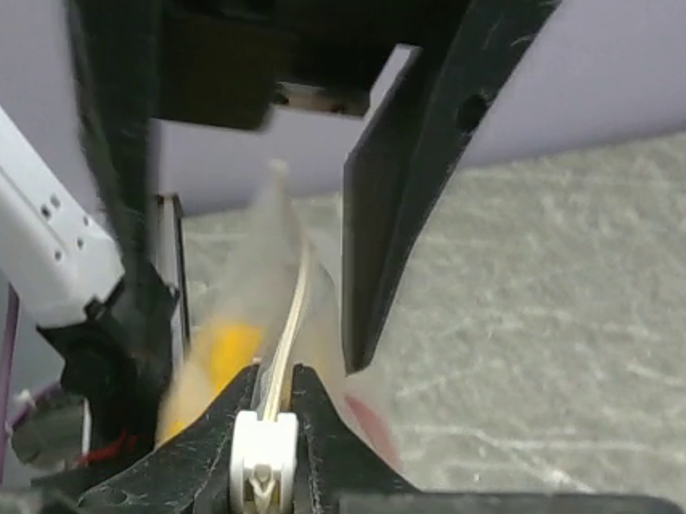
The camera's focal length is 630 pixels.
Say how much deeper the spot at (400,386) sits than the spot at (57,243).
Roughly 15.4 cm.

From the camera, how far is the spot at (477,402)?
Roughly 52.0 cm.

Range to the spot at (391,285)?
Roughly 19.1 cm.

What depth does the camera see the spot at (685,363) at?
Roughly 54.4 cm.

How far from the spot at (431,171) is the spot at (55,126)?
Roughly 59.4 cm.

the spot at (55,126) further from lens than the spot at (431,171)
Yes.

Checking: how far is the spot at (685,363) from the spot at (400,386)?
Roughly 24.0 cm.

